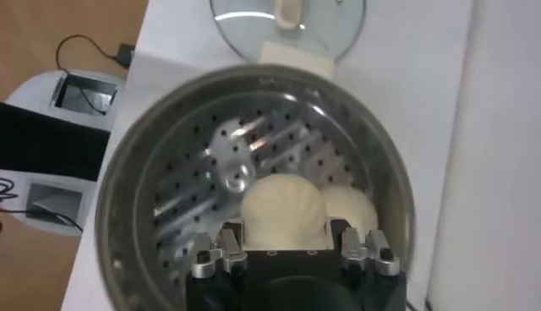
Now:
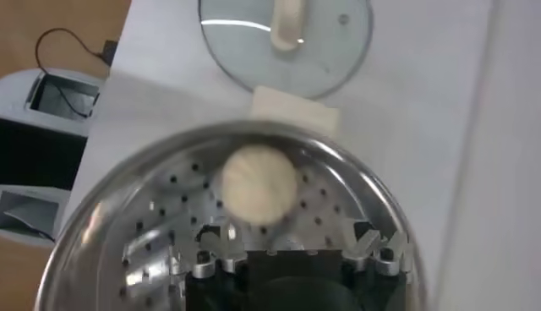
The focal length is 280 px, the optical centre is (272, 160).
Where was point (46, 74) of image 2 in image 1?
[68, 75]
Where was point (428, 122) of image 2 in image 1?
[421, 91]
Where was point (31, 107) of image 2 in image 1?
[56, 105]
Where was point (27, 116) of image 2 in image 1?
[53, 112]
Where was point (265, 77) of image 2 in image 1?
hidden
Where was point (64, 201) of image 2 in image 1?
[87, 191]
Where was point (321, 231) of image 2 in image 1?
[323, 171]
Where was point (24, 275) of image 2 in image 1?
[50, 266]
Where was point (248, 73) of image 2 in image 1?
[256, 51]
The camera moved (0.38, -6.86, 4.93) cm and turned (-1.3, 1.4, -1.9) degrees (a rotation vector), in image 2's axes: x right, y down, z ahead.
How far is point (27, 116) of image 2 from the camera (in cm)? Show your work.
Match in image 1: (53, 112)
Lens distortion: small
Without the rotation = (53, 112) rotated by (1.3, -1.4, 1.9) degrees = (43, 97)
Parallax in y = 97 − 116 = -19 px
Pixels from centre = 97 − 160 = -63 px
Depth = (focal length × move down − pixels from centre × move ahead) ÷ parallax = (280 × (-6.86) − (-63) × 4.93) ÷ (-19) = (-1920.8 − (-310.59)) ÷ (-19) = -1610.21 ÷ (-19) = 84.7 cm
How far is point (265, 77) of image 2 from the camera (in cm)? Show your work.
Match in image 1: hidden, so can't triangulate
Depth by eye ≈ 44.9 cm
